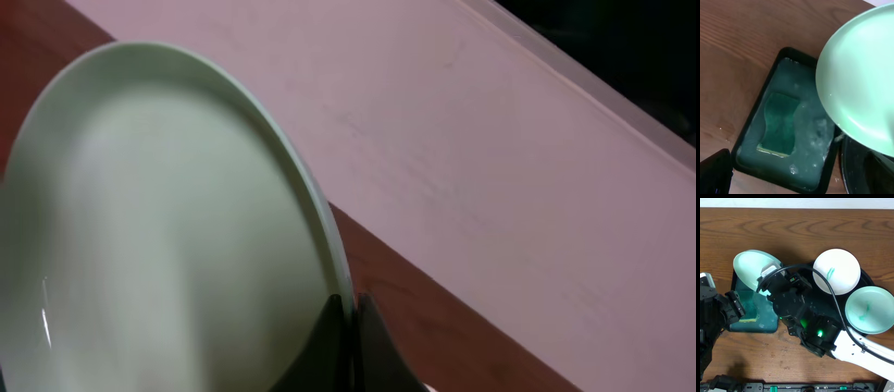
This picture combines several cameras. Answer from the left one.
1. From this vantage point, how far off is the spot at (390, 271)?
roughly 57.6 centimeters
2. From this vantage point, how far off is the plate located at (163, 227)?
roughly 13.9 centimeters
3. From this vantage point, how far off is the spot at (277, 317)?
roughly 11.6 centimeters
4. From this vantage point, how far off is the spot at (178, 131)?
roughly 13.2 centimeters
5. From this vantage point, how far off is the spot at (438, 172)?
roughly 52.7 centimeters
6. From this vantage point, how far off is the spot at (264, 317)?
roughly 11.8 centimeters
